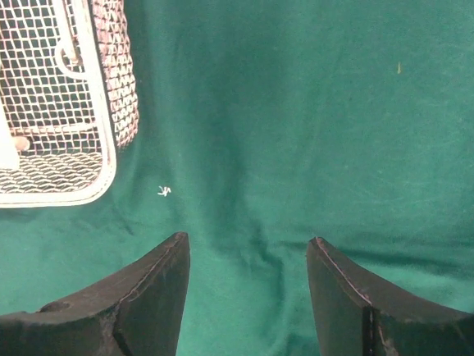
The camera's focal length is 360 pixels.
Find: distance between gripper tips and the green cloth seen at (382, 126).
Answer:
5.0 in away.
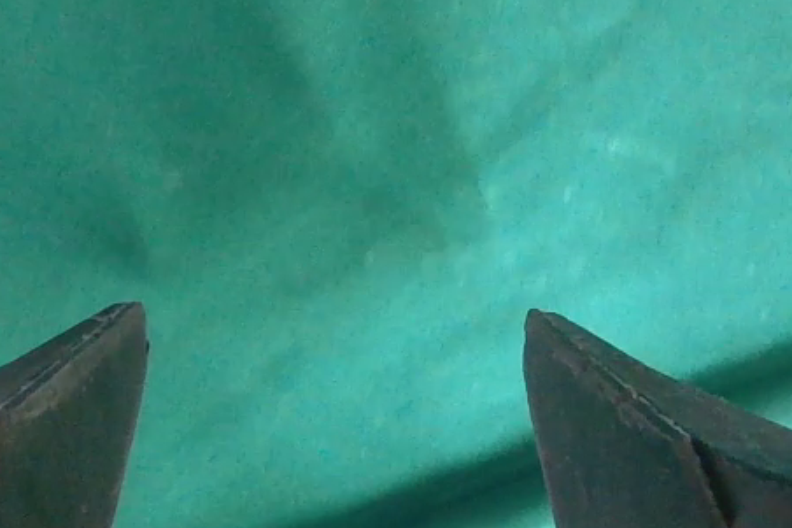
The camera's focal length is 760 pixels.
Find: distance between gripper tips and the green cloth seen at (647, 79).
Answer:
3.1 in away.
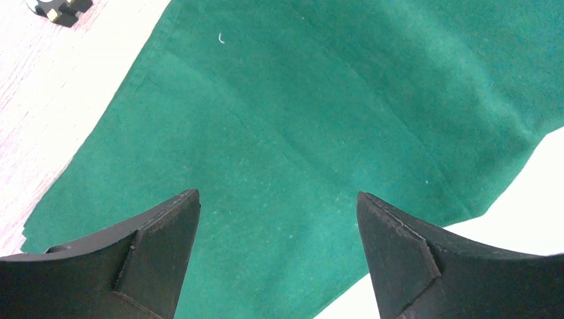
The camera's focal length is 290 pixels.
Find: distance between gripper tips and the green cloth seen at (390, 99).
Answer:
4.4 in away.
